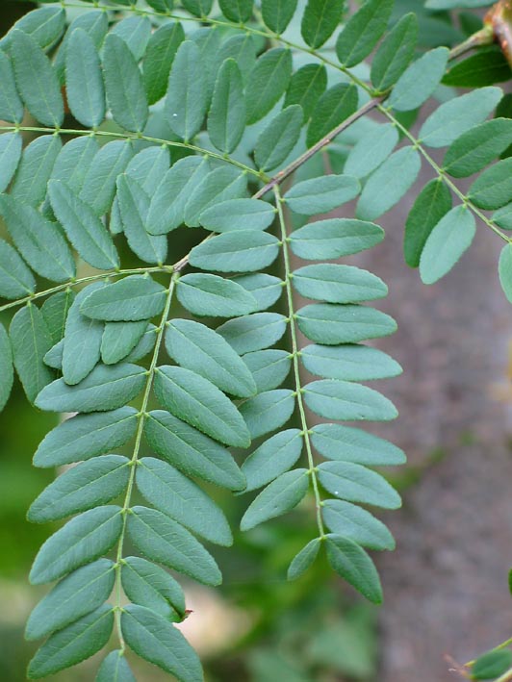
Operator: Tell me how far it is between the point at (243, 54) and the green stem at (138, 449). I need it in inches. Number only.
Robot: 4.6
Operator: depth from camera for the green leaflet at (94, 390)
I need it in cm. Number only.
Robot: 28.3
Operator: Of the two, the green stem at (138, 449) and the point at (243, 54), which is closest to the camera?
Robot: green stem at (138, 449)
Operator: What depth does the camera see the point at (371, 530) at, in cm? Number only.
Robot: 29.0
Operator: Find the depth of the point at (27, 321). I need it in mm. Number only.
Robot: 291
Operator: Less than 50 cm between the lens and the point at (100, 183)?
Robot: yes
